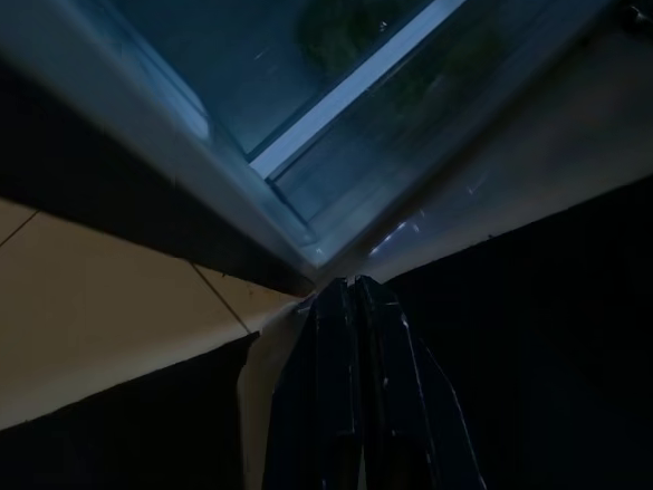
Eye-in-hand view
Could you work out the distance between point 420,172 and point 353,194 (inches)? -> 3.1
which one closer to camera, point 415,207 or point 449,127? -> point 449,127
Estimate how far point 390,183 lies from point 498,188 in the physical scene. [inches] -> 6.0
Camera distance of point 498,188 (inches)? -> 20.2
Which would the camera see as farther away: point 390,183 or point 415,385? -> point 390,183
